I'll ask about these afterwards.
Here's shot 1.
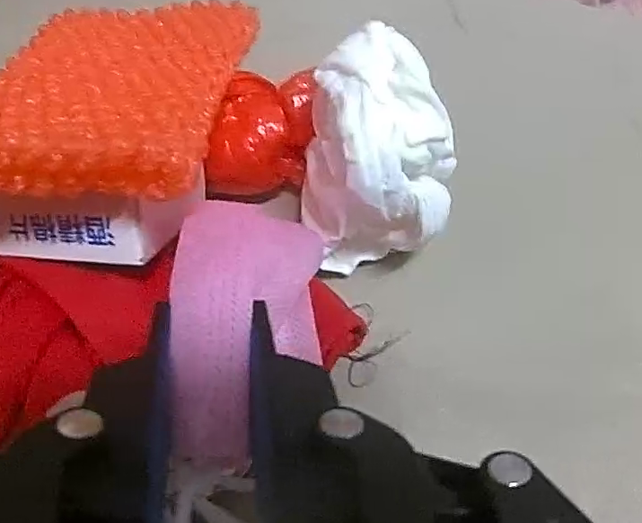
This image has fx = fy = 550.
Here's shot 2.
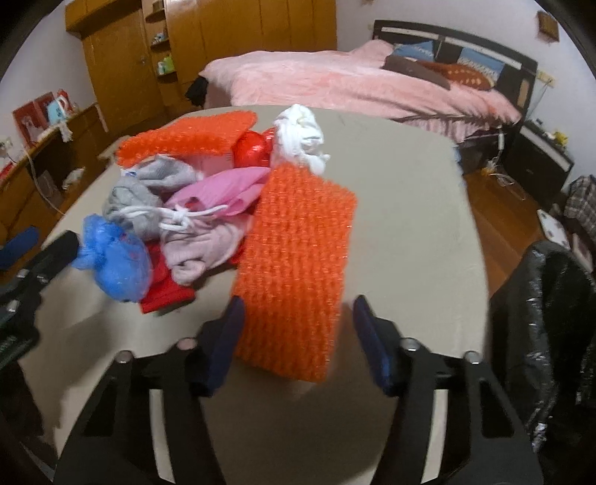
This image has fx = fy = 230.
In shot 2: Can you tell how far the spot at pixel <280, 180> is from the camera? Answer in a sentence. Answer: In camera coordinates, the spot at pixel <280, 180> has a depth of 14.5 cm.
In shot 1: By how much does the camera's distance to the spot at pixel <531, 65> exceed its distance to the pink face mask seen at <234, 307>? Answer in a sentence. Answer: The depth of the spot at pixel <531, 65> exceeds that of the pink face mask seen at <234, 307> by 15.2 cm.
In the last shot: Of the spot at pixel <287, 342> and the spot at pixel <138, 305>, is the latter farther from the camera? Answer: yes
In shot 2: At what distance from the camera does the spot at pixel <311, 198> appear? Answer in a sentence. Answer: Seen from the camera, the spot at pixel <311, 198> lies at a depth of 14.3 cm.
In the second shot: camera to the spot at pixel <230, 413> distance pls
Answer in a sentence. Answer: From the look of it, the spot at pixel <230, 413> is 9.4 cm from the camera.
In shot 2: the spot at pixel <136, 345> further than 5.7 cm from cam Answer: yes
